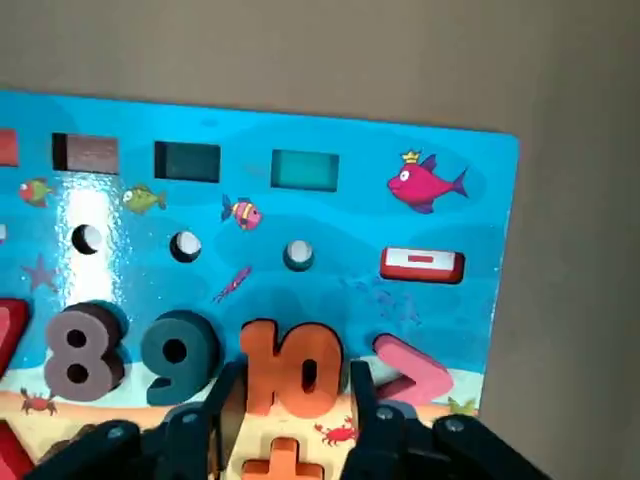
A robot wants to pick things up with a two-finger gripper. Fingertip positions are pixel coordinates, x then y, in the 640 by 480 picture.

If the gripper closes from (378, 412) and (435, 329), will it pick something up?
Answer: Yes

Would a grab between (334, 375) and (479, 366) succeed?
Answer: No

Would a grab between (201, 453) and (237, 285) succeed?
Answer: No

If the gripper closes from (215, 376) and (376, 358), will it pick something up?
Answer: No

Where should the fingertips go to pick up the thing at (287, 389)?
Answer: [[285, 447], [301, 281]]

